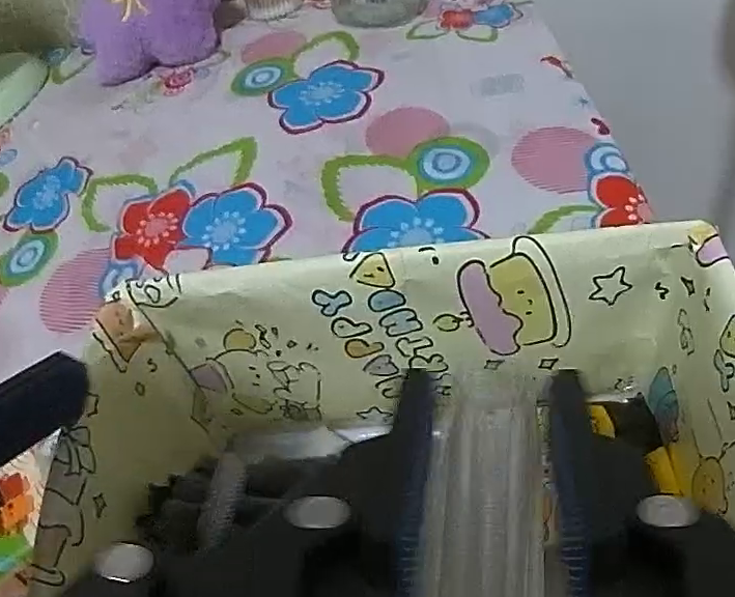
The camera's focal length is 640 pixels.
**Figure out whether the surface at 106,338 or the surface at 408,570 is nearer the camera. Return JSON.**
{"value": "surface at 408,570"}

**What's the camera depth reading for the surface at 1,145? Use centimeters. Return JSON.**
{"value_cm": 50.5}

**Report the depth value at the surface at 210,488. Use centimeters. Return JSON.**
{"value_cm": 17.7}

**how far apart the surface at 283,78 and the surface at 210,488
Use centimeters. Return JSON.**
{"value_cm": 37.0}

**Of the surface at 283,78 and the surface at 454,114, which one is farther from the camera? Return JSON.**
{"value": "surface at 283,78"}

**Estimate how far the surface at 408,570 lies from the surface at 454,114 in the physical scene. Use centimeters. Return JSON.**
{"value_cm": 36.2}

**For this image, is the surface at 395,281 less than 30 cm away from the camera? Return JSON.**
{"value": true}

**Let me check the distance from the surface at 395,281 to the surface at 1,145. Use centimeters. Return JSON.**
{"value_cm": 48.4}

